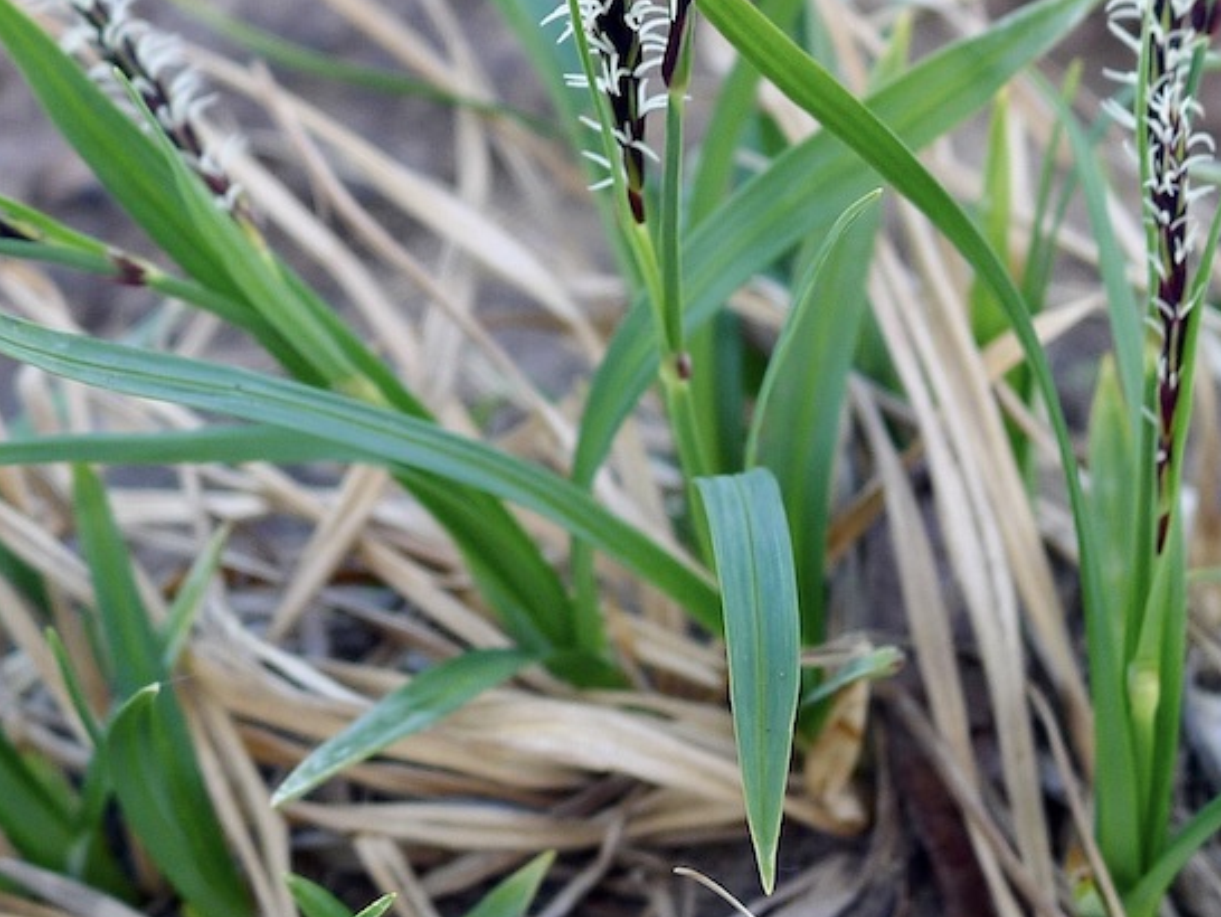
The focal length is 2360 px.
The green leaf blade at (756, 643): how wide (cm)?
0.4cm
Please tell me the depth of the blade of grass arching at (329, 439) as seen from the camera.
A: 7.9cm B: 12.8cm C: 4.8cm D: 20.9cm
B
